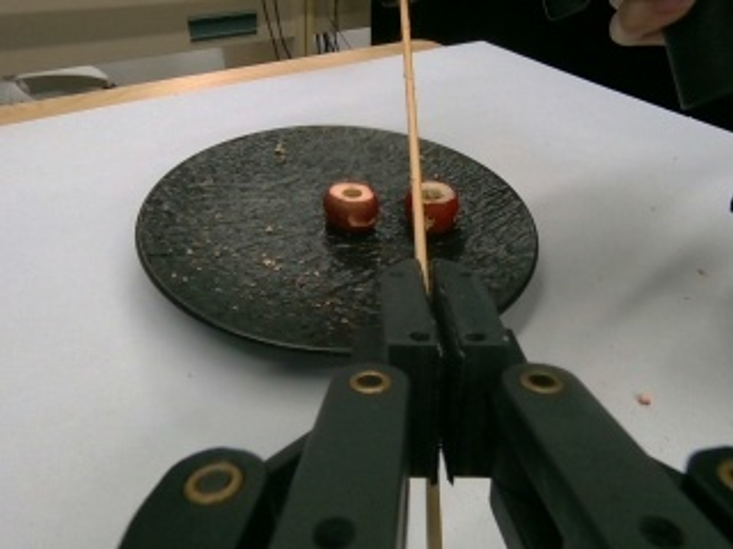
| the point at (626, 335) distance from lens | 240 mm. |
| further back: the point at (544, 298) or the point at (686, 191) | The point at (686, 191). |
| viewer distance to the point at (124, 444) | 181 mm. |
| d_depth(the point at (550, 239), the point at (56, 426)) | 116 mm. |
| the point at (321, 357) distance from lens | 217 mm. |
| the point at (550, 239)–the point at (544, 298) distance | 58 mm. |
